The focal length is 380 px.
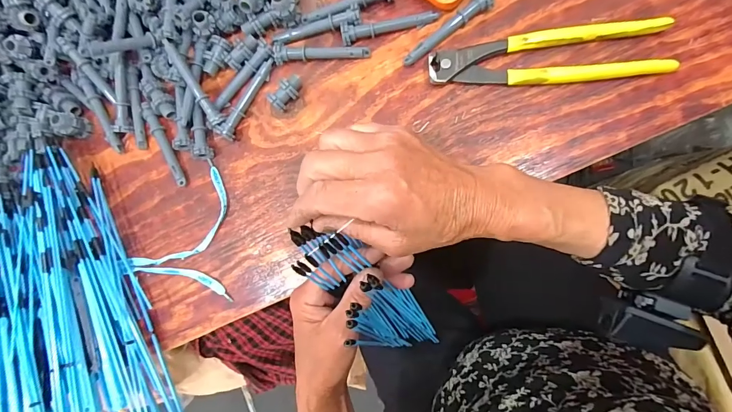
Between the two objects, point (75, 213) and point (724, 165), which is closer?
point (75, 213)

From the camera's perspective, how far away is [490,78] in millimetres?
353

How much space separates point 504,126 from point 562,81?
60 mm

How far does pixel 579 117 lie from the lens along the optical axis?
0.34m

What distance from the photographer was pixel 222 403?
1.20 meters

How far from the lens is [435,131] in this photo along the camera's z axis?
0.36 meters

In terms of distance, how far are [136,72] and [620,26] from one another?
48.1 centimetres

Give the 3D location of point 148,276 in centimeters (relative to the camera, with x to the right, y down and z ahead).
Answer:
(-23.1, 7.5, 40.4)

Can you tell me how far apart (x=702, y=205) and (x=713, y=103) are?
12.0 cm

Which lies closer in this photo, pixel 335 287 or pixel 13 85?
pixel 335 287

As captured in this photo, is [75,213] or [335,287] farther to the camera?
[75,213]

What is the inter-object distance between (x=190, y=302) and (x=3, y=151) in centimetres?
29.6

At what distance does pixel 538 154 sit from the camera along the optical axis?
34.4 cm

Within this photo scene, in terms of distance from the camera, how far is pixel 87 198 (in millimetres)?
402

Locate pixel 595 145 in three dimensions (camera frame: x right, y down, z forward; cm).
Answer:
(20.5, -5.4, 33.8)

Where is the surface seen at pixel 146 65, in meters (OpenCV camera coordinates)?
(-0.237, -0.152, 0.409)

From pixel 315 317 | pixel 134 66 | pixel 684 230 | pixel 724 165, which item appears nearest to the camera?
pixel 684 230

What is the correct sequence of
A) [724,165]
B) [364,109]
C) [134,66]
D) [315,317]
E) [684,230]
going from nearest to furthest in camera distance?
[684,230], [315,317], [364,109], [134,66], [724,165]

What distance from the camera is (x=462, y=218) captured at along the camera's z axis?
0.25 meters

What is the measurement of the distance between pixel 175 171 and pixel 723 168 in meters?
0.88

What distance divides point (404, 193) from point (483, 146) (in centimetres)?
15.0

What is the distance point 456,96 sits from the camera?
359 millimetres

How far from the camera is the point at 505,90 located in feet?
1.16
